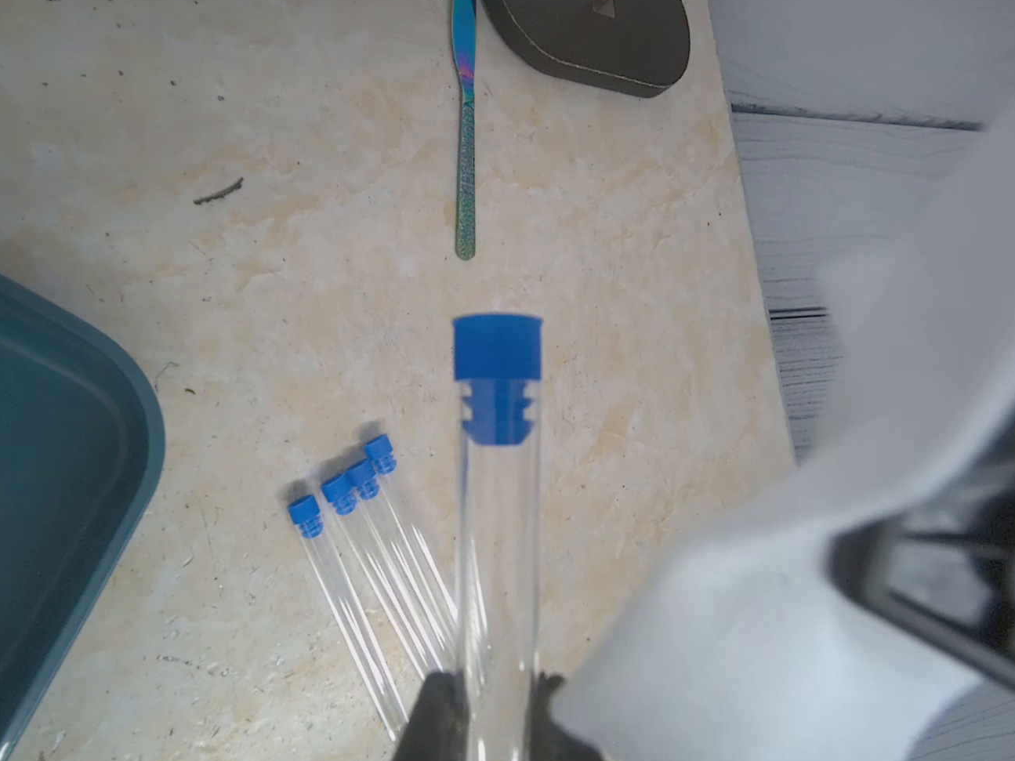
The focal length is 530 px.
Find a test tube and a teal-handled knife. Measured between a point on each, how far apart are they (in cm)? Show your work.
Test tube: at (496, 405), depth ≈ 7.6 cm
Teal-handled knife: at (465, 19), depth ≈ 37.9 cm
Difference in the image plane ≈ 25.3 cm
Depth difference = 37.9 - 7.6 = 30.3 cm
Total distance = sqrt(difference in the image plane^2 + depth difference^2) = sqrt(25.3^2 + 30.3^2) = 39.5 cm
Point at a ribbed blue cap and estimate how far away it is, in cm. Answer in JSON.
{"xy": [339, 487], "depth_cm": 30.4}
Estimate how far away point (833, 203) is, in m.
0.55
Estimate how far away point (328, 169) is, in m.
0.32
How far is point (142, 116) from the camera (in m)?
0.27
